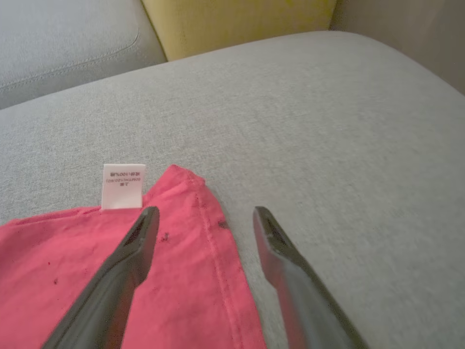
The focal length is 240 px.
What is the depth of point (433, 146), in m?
0.185
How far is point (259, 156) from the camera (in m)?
0.191
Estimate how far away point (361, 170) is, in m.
0.177
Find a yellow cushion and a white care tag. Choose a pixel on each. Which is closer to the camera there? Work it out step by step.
Yellow cushion: pixel (201, 25), depth ≈ 37.5 cm
White care tag: pixel (117, 198), depth ≈ 17.0 cm
Depths: 17.0 < 37.5
Answer: white care tag
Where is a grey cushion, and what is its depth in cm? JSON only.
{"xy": [324, 132], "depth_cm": 19.9}
